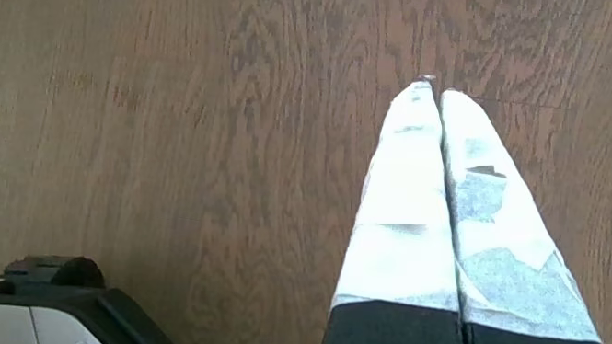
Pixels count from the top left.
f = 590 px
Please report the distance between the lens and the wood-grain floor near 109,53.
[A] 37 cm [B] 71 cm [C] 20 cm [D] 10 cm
B
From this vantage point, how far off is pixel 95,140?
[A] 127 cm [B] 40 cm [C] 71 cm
C
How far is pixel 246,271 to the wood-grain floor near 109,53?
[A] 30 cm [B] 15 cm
A
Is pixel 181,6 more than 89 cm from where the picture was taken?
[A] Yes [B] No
B
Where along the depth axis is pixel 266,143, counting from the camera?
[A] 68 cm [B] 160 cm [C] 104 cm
A
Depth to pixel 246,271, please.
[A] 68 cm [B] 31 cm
A
